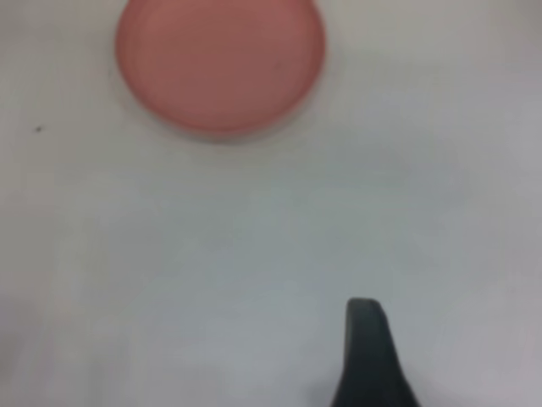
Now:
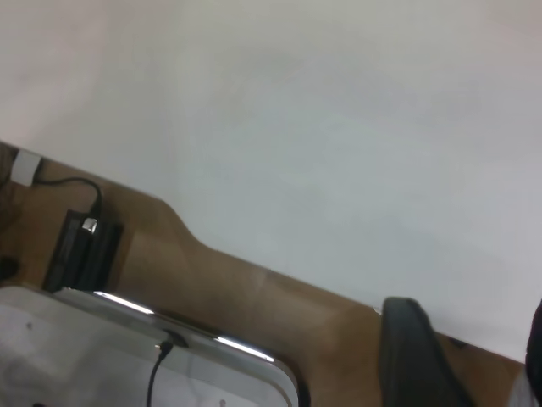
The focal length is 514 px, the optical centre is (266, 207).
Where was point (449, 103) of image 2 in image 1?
[314, 248]
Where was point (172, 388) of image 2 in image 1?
out of view
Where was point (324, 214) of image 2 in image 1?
[219, 384]
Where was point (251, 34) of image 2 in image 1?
[117, 217]
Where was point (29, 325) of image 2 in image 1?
out of view
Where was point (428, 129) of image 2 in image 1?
[301, 276]
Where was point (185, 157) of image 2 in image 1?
[65, 356]
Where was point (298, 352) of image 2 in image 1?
out of view
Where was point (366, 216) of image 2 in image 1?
[261, 377]
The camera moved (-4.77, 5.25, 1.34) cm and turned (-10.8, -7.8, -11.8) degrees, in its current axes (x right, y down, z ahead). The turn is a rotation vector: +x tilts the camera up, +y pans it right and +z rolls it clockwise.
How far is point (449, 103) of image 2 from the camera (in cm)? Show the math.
Same point in image 1: (314, 248)
Lens distortion: small
Without the rotation = (314, 248) rotated by (10.8, 7.8, 11.8) degrees = (386, 168)
Disparity in y = 168 - 103 = 65 px
Pixels from centre = 168 - 207 = -39 px
Depth = (focal length · move down - pixels from centre · move ahead) / disparity = (514 · 5.25 - (-39) · 1.34) / 65 = (2698.5 - (-52.26)) / 65 = 2750.76 / 65 = 42.3 cm
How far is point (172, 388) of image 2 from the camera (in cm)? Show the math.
Same point in image 1: out of view, so can't triangulate
Depth by eye ≈ 73.0 cm
